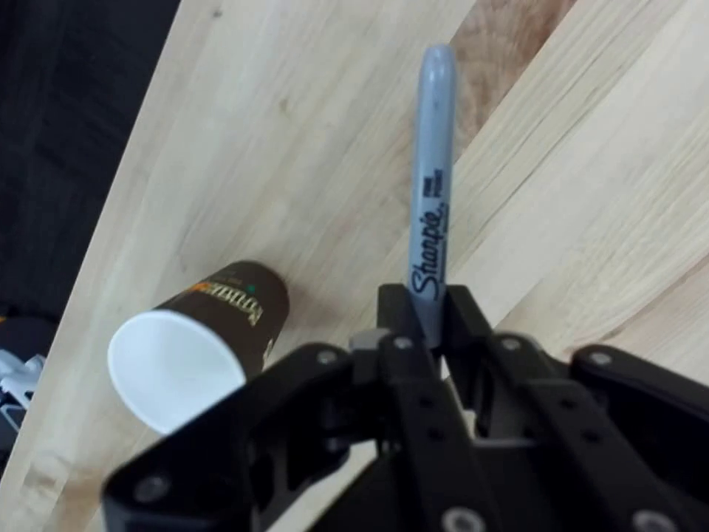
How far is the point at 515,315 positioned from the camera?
357 mm

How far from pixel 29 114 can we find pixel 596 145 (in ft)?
5.358

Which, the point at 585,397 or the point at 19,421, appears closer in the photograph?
the point at 585,397

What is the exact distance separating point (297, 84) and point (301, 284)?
5.36 inches

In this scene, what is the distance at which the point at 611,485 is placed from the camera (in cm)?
7.8

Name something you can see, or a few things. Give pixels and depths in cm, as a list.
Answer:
- black pen (432,177): 16.0 cm

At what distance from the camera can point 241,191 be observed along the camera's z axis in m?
0.370

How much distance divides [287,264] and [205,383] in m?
0.111

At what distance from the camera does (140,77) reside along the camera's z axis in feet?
4.480

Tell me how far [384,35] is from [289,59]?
0.195ft

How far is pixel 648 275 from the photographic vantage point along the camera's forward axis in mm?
326

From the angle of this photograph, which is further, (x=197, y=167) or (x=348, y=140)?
(x=197, y=167)

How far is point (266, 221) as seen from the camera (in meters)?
0.374

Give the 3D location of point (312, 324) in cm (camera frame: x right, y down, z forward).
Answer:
(-3.2, 4.3, 39.9)

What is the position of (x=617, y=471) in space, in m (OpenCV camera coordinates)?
(0.038, 0.030, 0.081)

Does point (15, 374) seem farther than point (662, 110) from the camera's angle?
Yes

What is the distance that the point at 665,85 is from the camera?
28.7 cm

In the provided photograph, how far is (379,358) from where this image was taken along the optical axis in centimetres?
12.4
